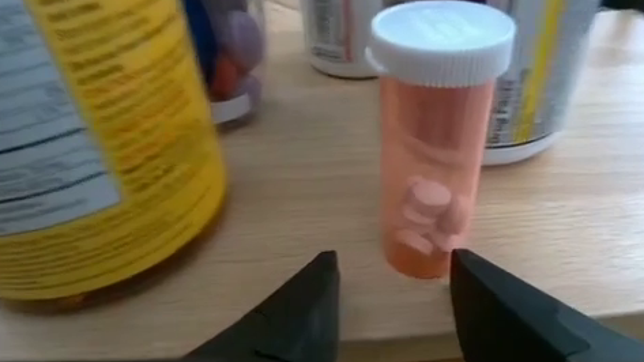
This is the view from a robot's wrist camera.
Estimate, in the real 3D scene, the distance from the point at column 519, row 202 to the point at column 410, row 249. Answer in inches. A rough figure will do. 2
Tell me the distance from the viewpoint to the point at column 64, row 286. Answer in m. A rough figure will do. 0.11
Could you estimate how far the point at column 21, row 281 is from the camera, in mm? 105
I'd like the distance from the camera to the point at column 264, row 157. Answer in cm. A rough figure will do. 16
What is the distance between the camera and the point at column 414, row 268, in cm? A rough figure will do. 11
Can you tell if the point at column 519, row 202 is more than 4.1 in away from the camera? Yes.
